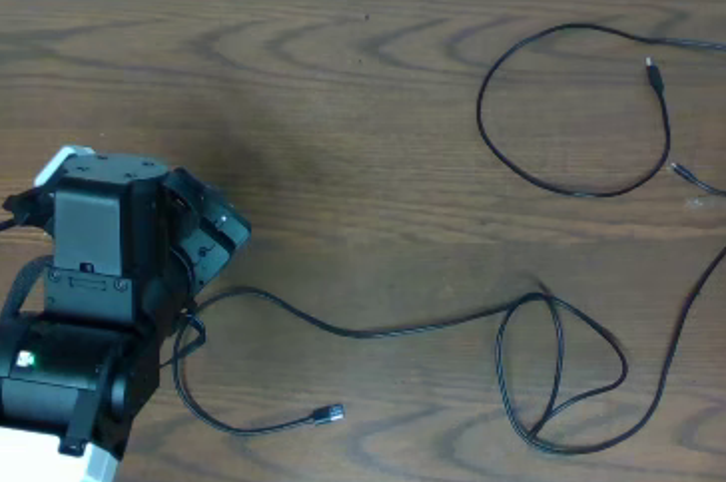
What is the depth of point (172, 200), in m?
0.611
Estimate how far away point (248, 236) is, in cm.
64.0
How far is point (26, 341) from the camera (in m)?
0.467
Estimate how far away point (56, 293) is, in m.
0.505
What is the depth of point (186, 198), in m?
0.636
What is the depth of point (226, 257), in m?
0.625
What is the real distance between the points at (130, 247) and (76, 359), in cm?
7.7
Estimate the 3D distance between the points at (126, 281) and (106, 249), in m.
0.020
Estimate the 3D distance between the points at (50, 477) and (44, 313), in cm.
10.9
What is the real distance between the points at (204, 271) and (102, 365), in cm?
17.8
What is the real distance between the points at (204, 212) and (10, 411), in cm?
22.4
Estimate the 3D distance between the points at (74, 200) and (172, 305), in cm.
11.1
